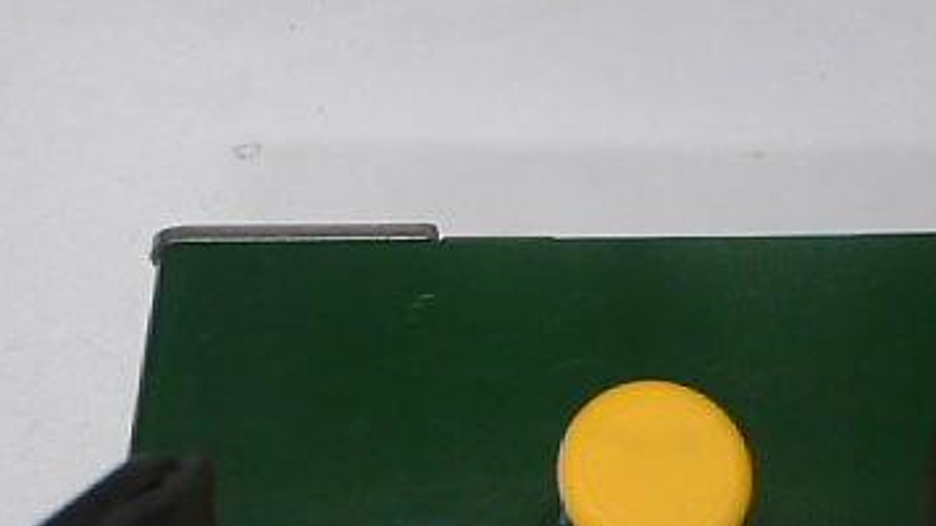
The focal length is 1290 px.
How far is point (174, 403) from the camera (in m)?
0.339
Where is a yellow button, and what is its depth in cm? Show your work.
Pixel: (655, 464)
Endpoints: (558, 474), (750, 474)
Span in the image = 750 - 558 = 192 px
Physical span ≈ 4.1 cm
Depth = focal length * physical span / span in the image = 1290 * 4.1 / 192 = 27.5 cm
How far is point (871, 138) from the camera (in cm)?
45.9
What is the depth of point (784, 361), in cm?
34.5
